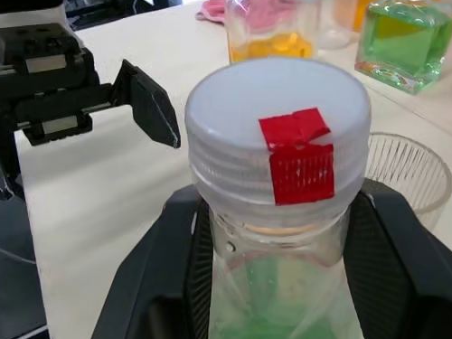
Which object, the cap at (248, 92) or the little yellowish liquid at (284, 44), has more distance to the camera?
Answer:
little yellowish liquid
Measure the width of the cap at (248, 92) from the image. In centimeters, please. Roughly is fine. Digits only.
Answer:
3
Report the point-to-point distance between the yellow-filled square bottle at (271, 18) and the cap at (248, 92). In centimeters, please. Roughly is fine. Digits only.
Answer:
32
